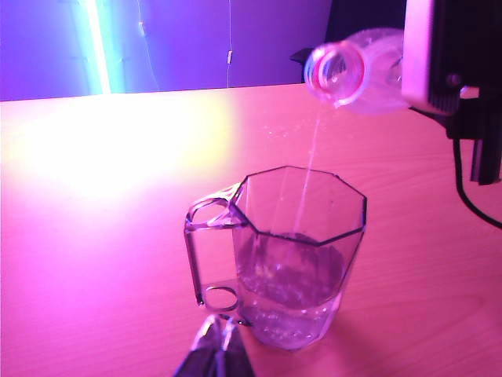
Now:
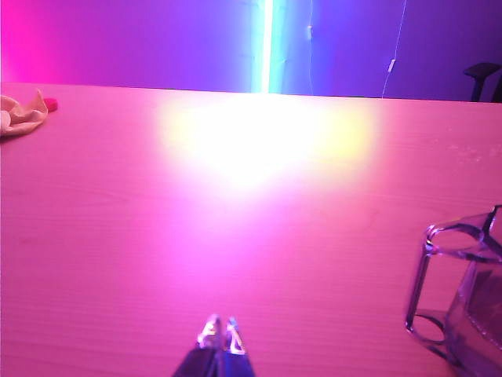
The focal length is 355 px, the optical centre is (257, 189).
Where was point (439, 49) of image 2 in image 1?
[268, 38]
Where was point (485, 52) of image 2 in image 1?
[307, 38]
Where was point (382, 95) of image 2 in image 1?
[227, 85]
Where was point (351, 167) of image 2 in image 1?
[170, 161]
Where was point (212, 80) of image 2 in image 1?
[41, 87]
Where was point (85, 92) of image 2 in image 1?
out of view
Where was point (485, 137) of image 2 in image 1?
[292, 115]
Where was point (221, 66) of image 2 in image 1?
[49, 71]
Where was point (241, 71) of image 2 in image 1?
[74, 75]
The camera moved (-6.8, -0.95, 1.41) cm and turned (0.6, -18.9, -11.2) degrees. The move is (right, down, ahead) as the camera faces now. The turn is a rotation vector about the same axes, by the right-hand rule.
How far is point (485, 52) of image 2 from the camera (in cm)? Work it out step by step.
Match in image 1: (307, 38)
Lens distortion: small
With the camera's turn undone = (307, 38) rotated by (-0.6, 18.9, 11.2) degrees = (469, 50)
Disparity in x = 469 - 485 = -16 px
Pixels from centre = 469 - 257 = 212 px
Depth = (focal length * move right - pixels from centre * move ahead) / disparity = (355 * (-6.8) - 212 * 1.41) / (-16) = (-2414 - 298.92) / (-16) = -2712.92 / (-16) = 169.6 cm
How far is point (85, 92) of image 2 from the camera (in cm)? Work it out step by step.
Match in image 1: out of view, so can't triangulate
Estimated depth ~ 67.7 cm
